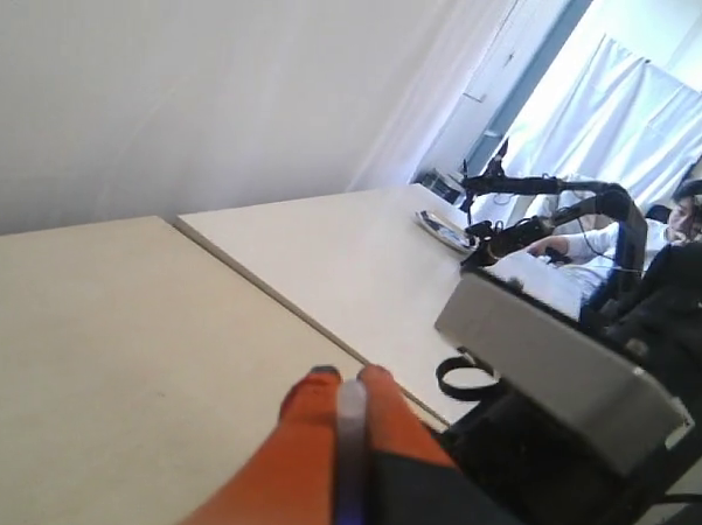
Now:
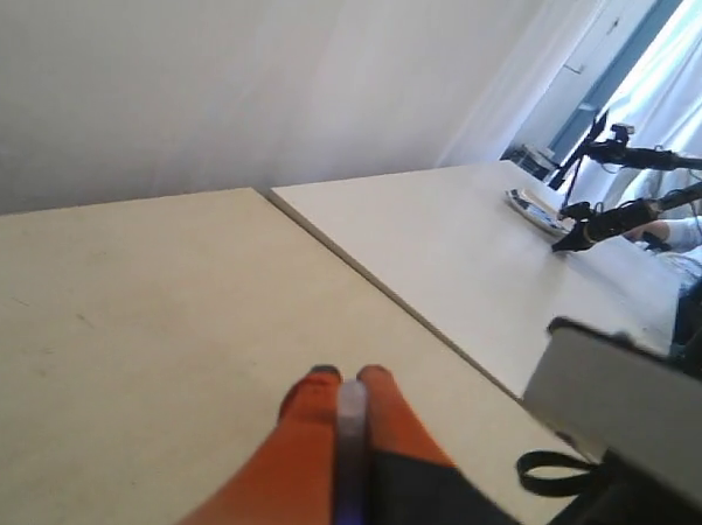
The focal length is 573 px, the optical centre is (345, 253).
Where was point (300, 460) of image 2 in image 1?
on the gripper
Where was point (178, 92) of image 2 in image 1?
[73, 121]
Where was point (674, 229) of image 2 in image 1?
[573, 243]
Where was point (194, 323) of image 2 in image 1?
[91, 355]
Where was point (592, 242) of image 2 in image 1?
[496, 258]
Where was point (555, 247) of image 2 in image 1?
[463, 264]
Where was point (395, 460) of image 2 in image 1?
on the gripper
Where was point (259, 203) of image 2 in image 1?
[165, 231]
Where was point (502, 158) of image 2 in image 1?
[413, 181]
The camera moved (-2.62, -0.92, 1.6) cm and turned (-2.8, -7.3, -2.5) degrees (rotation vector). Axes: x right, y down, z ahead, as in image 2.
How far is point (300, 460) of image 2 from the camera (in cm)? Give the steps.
In image 1: it moves with the camera, so can't triangulate
Depth ≈ 8.0 cm
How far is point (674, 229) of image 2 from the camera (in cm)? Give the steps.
In image 1: (573, 243)
Lens distortion: small
With the camera's turn undone = (573, 243) rotated by (2.8, 7.3, 2.5) degrees = (664, 226)
Disparity in x = 664 - 674 = -10 px
Pixels from centre = 664 - 345 = 319 px
Depth = (focal length * move right - pixels from centre * move ahead) / disparity = (573 * (-2.62) - 319 * 1.6) / (-10) = (-1501.26 - 510.4) / (-10) = -2011.66 / (-10) = 201.2 cm
